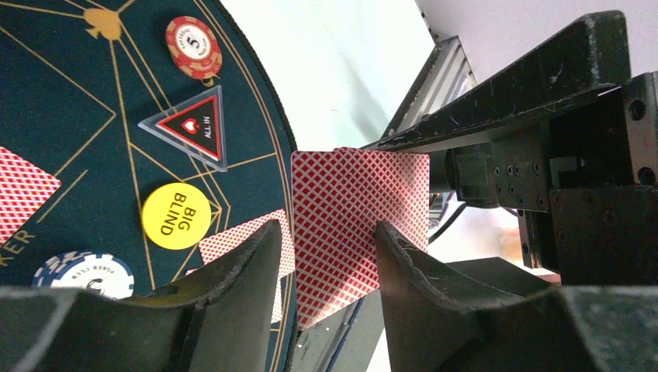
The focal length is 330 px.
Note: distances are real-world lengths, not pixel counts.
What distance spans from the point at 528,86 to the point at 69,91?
0.259m

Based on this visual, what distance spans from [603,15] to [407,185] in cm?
10.0

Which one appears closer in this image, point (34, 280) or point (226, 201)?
point (34, 280)

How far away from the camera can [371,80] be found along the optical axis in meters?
0.442

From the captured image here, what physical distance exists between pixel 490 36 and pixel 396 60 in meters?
0.238

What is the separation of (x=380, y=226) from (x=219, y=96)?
0.677 feet

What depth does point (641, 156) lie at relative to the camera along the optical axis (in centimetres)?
9.9

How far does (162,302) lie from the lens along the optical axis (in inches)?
2.38

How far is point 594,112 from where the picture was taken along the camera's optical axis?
0.128m

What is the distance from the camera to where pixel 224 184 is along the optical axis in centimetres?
28.5

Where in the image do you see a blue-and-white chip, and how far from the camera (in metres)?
[86,272], 0.188 metres

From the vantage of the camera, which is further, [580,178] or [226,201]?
[226,201]

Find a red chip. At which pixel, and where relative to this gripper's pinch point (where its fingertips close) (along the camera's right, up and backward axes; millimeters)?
[193, 46], offset (-107, 129, -113)

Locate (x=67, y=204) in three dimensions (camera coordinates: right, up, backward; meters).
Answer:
(-0.168, -0.011, -0.210)

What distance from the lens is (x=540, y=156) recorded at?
140 mm

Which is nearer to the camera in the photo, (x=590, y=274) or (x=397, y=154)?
(x=590, y=274)

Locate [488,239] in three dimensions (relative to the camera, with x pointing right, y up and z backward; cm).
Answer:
(32.4, -11.0, -68.4)

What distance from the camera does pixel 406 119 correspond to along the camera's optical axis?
1.633 ft

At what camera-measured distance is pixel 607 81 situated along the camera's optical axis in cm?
9.0
